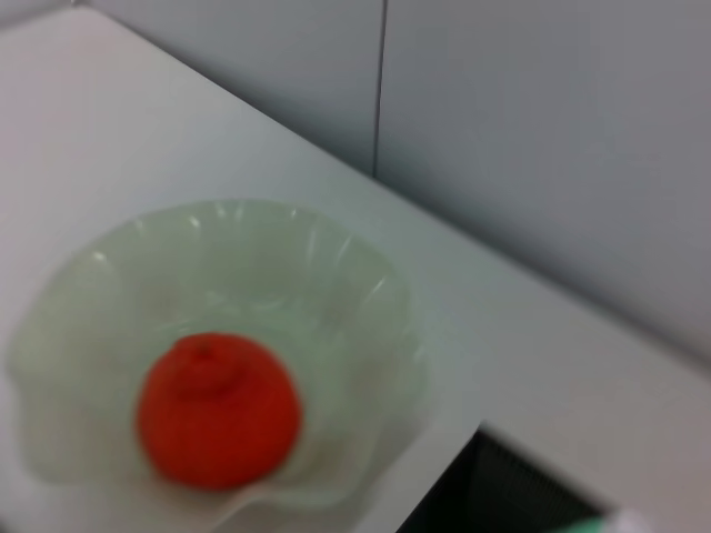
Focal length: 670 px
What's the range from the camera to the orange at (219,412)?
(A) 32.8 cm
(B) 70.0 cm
A
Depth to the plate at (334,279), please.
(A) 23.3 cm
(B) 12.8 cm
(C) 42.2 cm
C
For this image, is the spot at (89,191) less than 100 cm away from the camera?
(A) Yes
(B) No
A
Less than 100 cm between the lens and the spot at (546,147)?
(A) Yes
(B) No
A
